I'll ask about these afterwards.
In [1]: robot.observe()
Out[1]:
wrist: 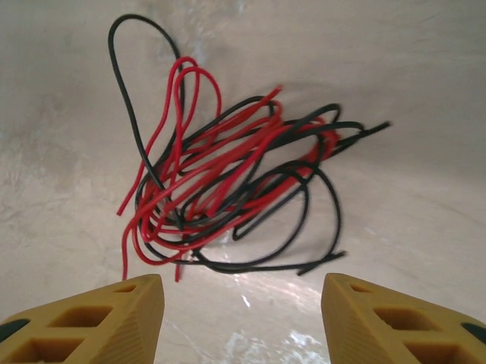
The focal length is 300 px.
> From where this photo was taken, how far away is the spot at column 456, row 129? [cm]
That's 16.1 centimeters.
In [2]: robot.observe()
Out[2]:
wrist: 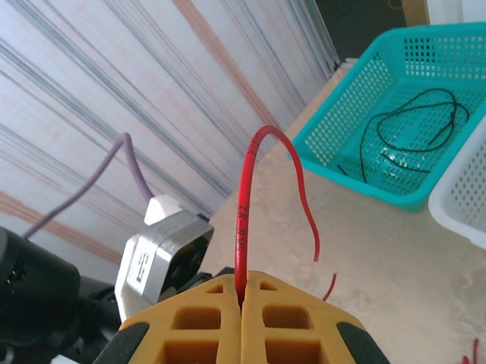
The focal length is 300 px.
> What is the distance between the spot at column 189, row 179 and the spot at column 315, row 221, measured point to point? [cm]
I'd say 33.8 centimeters.
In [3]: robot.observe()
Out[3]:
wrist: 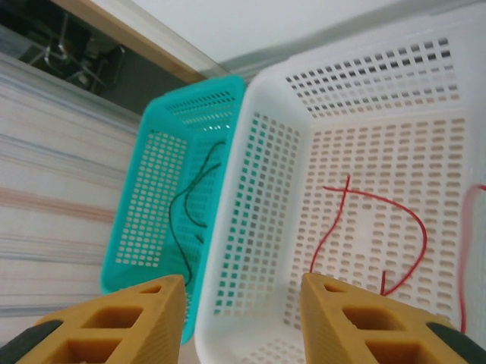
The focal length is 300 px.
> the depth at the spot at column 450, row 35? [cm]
24.2 centimeters, roughly.
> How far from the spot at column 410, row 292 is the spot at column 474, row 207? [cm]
9.8 centimeters
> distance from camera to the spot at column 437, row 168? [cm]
The camera is 30.0 centimeters from the spot at column 437, row 168.
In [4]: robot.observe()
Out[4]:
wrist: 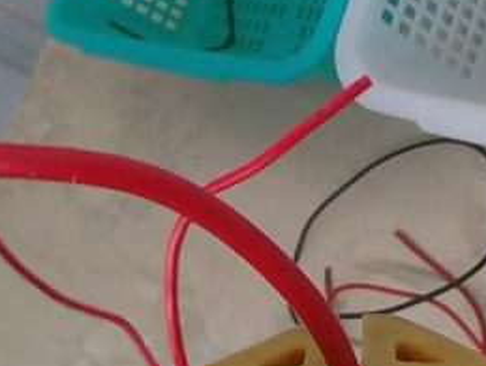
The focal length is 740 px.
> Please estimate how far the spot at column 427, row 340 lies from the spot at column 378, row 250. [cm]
Looks like 36.2 centimeters.
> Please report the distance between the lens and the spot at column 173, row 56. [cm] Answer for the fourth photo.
That's 44.5 centimeters.
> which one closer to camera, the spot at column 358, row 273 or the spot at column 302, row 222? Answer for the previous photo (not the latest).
The spot at column 358, row 273, it seems.
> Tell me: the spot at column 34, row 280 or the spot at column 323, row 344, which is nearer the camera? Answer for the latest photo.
The spot at column 323, row 344 is closer.
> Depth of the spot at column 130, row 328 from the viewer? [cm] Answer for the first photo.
The camera is 7.1 centimeters from the spot at column 130, row 328.
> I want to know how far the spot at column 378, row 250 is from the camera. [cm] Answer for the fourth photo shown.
44.1 centimeters or so.
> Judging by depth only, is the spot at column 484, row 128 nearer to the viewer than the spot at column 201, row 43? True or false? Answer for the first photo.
true
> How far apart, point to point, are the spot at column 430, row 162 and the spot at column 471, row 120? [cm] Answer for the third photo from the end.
My estimate is 11.7 centimeters.
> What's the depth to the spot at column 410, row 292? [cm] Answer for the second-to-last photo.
Roughly 28.7 centimeters.
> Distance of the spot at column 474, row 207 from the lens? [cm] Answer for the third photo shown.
Depth: 26.6 centimeters.
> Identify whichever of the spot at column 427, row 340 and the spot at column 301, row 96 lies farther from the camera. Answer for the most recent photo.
the spot at column 301, row 96
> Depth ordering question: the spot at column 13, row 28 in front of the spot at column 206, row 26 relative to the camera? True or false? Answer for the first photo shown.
false
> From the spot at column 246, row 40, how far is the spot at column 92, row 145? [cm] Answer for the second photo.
Best guess: 42.3 centimeters.
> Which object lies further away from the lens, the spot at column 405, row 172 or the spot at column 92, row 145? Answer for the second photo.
Farther: the spot at column 92, row 145
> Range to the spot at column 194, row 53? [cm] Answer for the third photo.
I'd estimate 55.1 centimeters.
